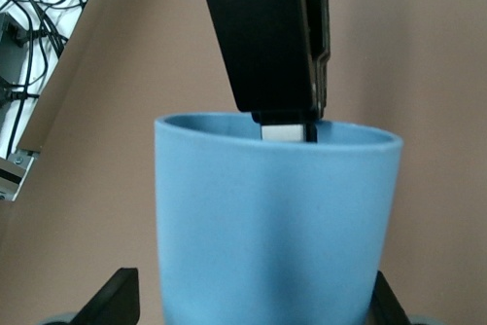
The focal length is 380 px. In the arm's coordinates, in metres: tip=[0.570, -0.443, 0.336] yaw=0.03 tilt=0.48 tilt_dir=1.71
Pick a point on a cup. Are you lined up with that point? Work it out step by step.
Cup: pixel (273, 237)
Going straight down, the gripper lands at: (251, 277)
Error right in the image ≈ 0.014 m
Error up in the image ≈ 0.010 m
Image right, in the arm's axes = (cos(yaw), sin(yaw)) = (cos(0.03), sin(0.03)) = (1.000, 0.030)
Image up, in the arm's axes = (-sin(yaw), cos(yaw)) = (-0.030, 1.000)
Move = error right × image right + error up × image up = 0.014 × (1.000, 0.030) + 0.010 × (-0.030, 1.000) = (0.014, 0.010) m
New position = tip + move = (0.570, -0.443) + (0.014, 0.010) = (0.584, -0.433) m
Distance to move = √(0.014² + 0.010²) = 0.017 m
Lined up (within 0.02 m)? 0.017 < 0.02, so yes
